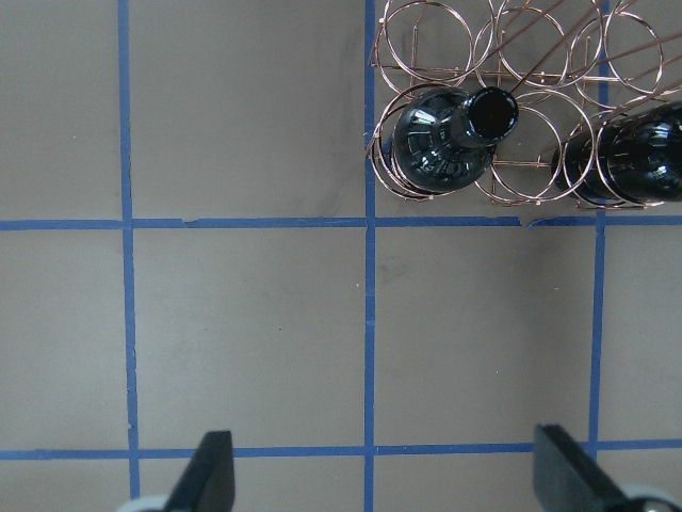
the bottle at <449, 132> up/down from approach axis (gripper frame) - 119 millimetres up
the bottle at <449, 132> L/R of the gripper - right
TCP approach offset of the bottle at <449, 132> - 143 millimetres
